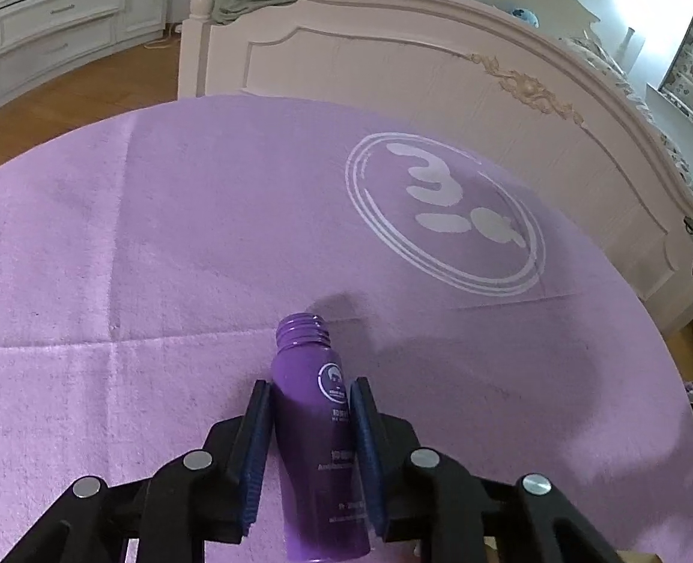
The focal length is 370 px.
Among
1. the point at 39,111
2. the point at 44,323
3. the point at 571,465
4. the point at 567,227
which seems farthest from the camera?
the point at 39,111

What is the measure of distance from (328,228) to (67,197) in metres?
0.138

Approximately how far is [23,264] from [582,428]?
0.931ft

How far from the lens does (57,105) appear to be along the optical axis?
1117 mm

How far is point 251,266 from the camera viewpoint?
0.157 m

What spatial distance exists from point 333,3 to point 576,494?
103.1 cm

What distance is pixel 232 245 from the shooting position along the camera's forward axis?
0.529ft

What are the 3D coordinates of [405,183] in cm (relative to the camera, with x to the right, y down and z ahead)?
(3.9, -6.4, 23.6)

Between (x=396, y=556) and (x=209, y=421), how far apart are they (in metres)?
0.079

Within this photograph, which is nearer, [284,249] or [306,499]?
[306,499]

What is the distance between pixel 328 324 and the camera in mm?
151

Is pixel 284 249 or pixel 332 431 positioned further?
pixel 284 249

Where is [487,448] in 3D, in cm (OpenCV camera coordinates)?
(6.0, 6.8, 13.6)

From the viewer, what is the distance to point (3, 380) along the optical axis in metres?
0.087

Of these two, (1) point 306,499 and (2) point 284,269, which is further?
(2) point 284,269

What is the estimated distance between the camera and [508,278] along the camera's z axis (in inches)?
8.26

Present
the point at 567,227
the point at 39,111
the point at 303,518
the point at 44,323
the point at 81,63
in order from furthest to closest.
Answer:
the point at 81,63 > the point at 39,111 > the point at 567,227 > the point at 44,323 > the point at 303,518

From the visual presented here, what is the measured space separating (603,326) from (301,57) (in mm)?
986

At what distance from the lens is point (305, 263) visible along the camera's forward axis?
168 millimetres

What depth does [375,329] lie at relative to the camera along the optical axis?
0.515 feet

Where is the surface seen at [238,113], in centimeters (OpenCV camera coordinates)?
(-7.2, -11.8, 23.1)

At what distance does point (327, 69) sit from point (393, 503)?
104.7 cm

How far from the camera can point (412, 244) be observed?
0.200 metres
